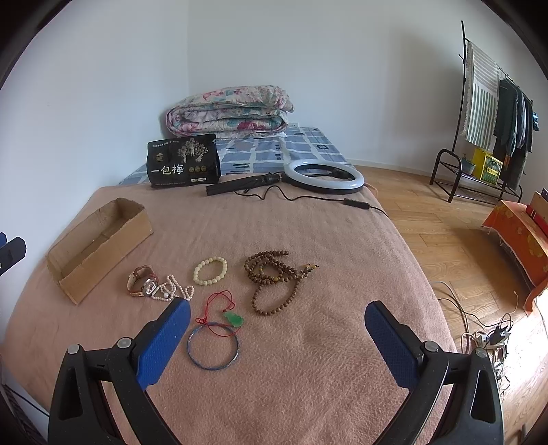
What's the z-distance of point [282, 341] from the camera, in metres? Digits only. 0.248
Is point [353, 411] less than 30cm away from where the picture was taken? yes
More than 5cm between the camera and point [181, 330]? yes
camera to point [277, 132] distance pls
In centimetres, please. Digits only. 113.4
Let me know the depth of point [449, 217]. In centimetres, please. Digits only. 110.1
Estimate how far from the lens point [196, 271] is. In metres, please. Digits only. 0.332
